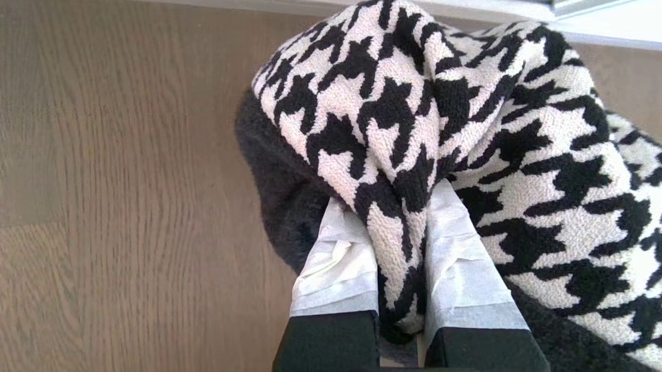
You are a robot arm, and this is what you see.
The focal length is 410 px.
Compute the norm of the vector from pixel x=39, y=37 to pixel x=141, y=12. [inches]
Around 3.9 inches.
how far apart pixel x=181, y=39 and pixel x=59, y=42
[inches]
Around 4.6 inches.
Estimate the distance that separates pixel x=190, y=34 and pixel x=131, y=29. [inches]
Around 2.4 inches.
